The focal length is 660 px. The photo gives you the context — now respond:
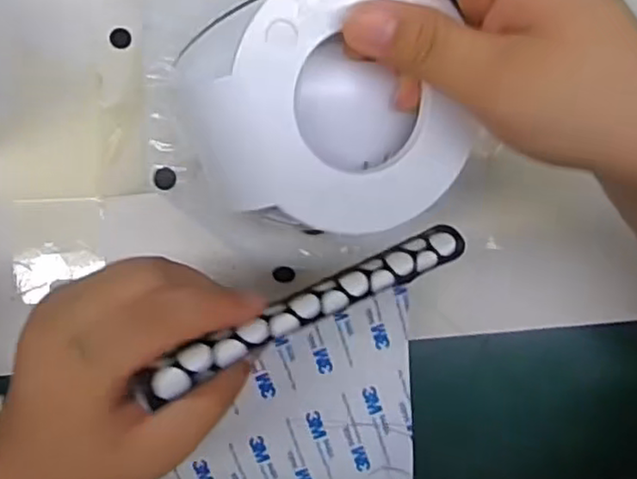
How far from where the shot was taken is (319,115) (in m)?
0.230

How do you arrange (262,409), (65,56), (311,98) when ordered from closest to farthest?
(311,98)
(262,409)
(65,56)

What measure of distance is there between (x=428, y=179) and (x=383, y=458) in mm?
144

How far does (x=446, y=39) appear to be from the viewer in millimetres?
196

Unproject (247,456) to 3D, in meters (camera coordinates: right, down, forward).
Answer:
(-0.032, 0.098, 0.297)

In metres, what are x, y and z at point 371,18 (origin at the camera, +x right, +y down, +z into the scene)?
(0.016, -0.067, 0.199)

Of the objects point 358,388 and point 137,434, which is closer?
point 137,434

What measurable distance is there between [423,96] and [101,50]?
18.3cm

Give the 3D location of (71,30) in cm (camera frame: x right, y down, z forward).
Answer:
(-12.3, -10.4, 32.6)

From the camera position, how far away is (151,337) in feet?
0.624

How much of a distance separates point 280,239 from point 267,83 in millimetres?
102

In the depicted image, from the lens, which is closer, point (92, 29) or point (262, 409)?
point (262, 409)

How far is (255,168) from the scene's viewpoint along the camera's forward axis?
8.32 inches

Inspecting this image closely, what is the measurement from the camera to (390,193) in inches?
8.76

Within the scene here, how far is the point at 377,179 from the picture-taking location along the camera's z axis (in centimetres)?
22.0

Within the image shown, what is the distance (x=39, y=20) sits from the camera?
323 mm

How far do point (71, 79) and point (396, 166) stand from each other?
7.41 inches

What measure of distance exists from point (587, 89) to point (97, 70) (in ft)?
0.770

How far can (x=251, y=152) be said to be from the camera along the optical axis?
0.210m

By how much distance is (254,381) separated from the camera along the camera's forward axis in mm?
292

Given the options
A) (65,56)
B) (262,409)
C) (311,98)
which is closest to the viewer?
(311,98)

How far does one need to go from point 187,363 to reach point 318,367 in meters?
0.105
